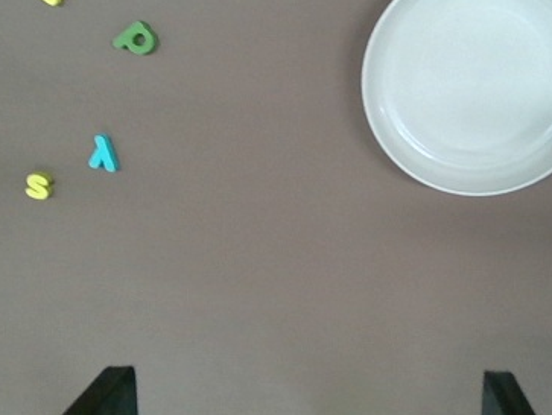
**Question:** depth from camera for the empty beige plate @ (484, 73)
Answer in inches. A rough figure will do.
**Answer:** 19 inches.

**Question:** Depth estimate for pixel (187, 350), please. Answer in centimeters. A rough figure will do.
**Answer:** 64 centimeters.

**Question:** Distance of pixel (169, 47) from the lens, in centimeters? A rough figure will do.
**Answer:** 51 centimeters.

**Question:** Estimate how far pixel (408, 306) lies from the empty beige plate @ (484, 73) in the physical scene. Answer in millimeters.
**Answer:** 240 millimeters.

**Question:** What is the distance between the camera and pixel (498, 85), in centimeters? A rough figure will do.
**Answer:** 47 centimeters.

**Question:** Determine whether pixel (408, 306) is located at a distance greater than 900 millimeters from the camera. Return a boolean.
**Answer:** False

